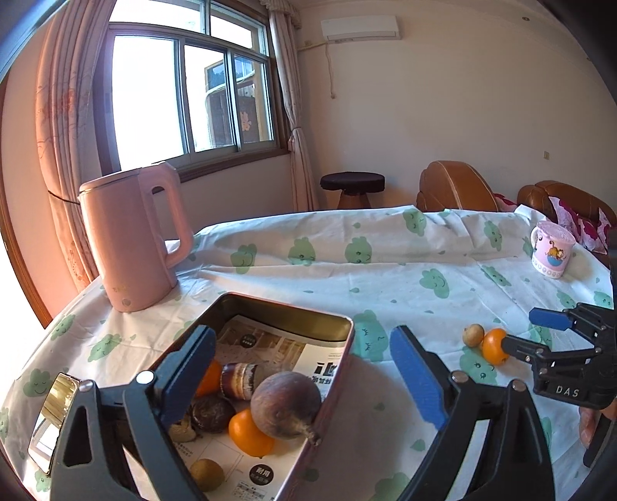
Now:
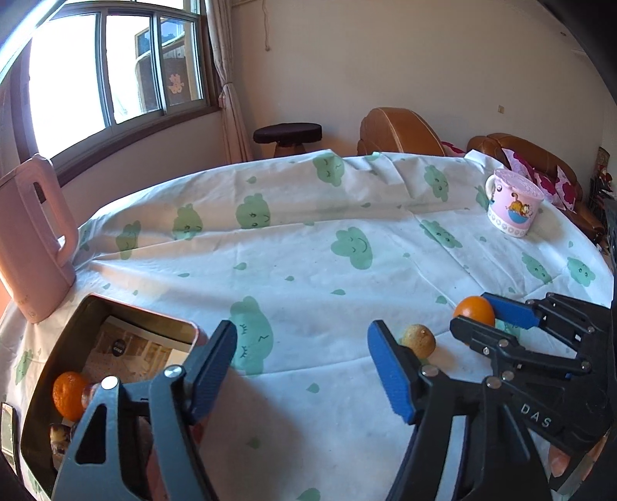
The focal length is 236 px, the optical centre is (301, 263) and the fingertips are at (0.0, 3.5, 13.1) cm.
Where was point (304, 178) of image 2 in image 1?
[397, 228]
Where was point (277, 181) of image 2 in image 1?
[376, 228]
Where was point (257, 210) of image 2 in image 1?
[362, 250]
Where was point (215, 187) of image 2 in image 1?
[327, 226]
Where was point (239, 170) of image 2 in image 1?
[345, 215]
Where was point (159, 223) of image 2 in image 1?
[275, 249]
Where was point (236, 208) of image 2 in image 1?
[346, 246]
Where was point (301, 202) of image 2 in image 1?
[395, 246]
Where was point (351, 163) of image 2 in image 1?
[430, 218]
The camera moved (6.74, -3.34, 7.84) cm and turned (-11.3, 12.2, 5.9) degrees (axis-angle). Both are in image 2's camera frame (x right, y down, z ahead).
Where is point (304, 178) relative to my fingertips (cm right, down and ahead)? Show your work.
Same point in image 1: (397, 228)
Lens distortion: too large to triangulate
Depth by eye: about 30.2 cm
Right of the camera: about 0.4 cm
Down from the camera: about -11.4 cm
Offset = (right, down, depth) - fingertips = (0.4, -11.4, 30.2) - (0.0, 3.5, 13.1) = (0.4, -14.9, 17.1) cm
Between the fingers? no
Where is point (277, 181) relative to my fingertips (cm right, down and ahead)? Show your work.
Same point in image 1: (376, 228)
Lens distortion: too large to triangulate
Depth by eye: about 29.8 cm
Right of the camera: about -3.3 cm
Down from the camera: about -10.8 cm
Offset = (right, down, depth) - fingertips = (-3.3, -10.8, 29.8) - (0.0, 3.5, 13.1) = (-3.3, -14.3, 16.7) cm
Between the fingers? no
